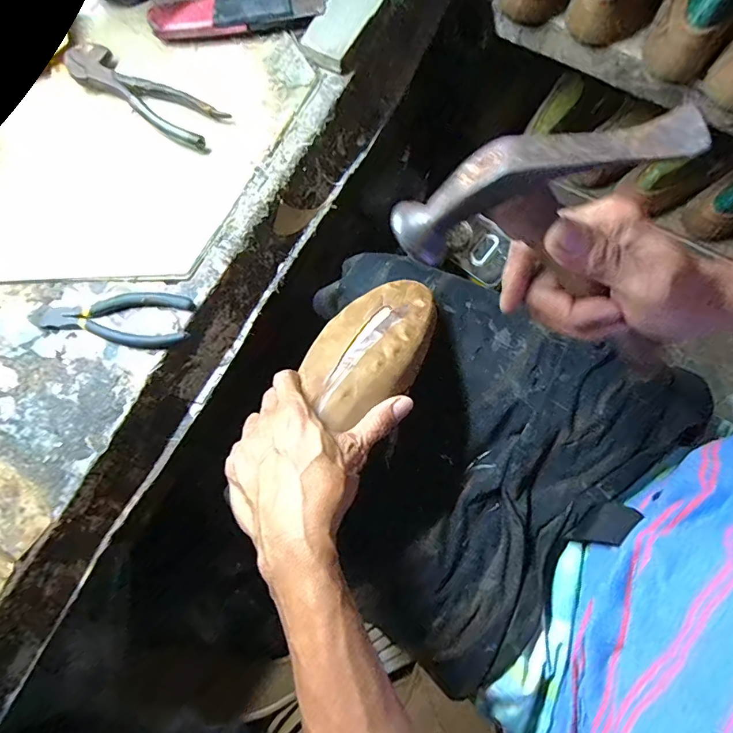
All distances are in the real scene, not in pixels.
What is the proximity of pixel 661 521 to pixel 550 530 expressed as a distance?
10.7 cm

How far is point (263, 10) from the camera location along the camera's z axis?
457 mm

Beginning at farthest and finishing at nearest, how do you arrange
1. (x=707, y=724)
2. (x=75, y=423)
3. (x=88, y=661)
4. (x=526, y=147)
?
1. (x=88, y=661)
2. (x=75, y=423)
3. (x=707, y=724)
4. (x=526, y=147)

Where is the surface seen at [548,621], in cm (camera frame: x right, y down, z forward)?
(15.7, 22.0, 39.8)

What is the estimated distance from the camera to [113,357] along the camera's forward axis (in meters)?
0.42

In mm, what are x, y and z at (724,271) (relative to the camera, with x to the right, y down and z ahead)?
(212, -56, 273)

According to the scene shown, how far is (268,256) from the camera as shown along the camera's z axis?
19.08 inches

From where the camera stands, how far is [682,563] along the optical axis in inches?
12.41

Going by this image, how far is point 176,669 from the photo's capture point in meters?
0.73

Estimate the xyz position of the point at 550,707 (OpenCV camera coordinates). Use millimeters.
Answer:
(154, 286, 385)

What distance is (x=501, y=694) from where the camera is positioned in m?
0.39

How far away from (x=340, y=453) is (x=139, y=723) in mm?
655

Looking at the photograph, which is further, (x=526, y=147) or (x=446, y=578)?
(x=446, y=578)

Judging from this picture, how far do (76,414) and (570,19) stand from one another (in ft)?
2.30

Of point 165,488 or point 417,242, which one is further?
point 165,488

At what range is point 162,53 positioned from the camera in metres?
0.48

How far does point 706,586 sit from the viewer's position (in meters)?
0.30

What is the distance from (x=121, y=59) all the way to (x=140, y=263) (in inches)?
9.05

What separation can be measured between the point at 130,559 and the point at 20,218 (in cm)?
47.3

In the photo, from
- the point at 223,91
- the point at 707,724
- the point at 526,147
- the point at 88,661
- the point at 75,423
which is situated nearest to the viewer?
the point at 526,147

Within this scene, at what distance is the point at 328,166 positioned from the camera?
19.54 inches

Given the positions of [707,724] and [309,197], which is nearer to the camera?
[707,724]

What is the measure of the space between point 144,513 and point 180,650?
24.7cm
